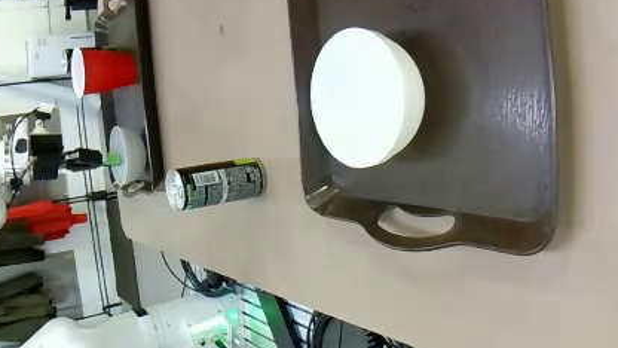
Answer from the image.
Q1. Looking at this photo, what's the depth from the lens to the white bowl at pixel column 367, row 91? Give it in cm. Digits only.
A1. 40.0

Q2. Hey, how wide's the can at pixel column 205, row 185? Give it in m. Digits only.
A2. 0.048

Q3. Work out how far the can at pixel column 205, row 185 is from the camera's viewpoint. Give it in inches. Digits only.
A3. 24.7

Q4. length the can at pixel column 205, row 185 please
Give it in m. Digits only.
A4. 0.123

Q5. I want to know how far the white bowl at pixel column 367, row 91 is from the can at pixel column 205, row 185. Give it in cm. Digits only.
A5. 27.0

